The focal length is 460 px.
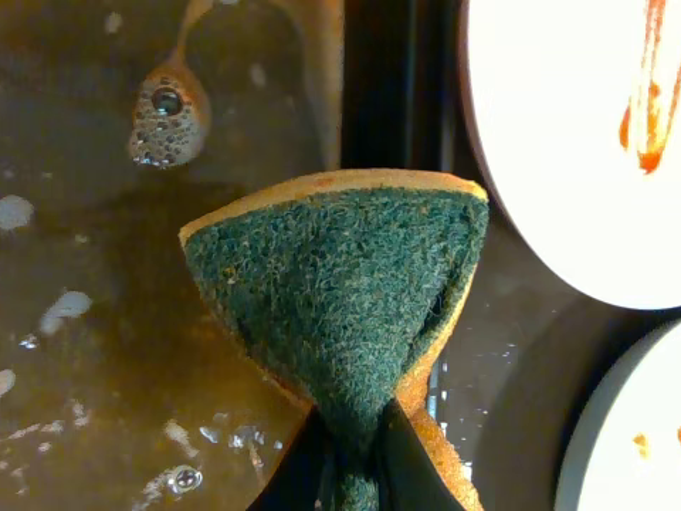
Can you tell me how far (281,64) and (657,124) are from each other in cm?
14.8

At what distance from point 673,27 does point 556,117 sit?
2.41 inches

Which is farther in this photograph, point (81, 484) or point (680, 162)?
point (680, 162)

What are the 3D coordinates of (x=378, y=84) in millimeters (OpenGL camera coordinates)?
(12, 53, -143)

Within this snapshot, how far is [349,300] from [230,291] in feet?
0.076

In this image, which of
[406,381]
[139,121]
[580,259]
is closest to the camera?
[406,381]

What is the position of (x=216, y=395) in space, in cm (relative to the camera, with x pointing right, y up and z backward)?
(-3.7, -4.2, -14.0)

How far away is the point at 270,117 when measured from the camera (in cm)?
13.7

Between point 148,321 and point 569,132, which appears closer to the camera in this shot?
point 148,321

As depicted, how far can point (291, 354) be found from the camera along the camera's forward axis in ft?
0.279

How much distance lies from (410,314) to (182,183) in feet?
0.266

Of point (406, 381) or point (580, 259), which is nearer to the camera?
point (406, 381)

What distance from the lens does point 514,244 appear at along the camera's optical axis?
0.564 ft

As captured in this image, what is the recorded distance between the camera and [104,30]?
0.406ft

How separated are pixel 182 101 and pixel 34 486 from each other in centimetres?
11.3

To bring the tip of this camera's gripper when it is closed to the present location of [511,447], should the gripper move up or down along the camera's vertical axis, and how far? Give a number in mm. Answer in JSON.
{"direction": "down", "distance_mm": 42}

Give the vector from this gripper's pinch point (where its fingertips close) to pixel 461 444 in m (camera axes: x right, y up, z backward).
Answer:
(0.043, -0.038, -0.077)

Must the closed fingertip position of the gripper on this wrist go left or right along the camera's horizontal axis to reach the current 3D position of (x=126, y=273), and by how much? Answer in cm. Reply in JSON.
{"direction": "left", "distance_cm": 6.2}

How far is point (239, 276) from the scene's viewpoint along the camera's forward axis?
87 millimetres

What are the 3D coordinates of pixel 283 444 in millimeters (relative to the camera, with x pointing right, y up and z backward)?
(-18, -60, -146)

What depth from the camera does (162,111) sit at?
129 mm

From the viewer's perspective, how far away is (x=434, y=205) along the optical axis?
0.084 m

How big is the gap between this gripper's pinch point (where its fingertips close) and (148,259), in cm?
7.5

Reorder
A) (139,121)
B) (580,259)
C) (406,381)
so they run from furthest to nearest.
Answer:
(580,259), (139,121), (406,381)

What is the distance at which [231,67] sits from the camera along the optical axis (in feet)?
0.436

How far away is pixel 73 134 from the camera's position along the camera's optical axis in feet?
0.406

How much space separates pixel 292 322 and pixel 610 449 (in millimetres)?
173
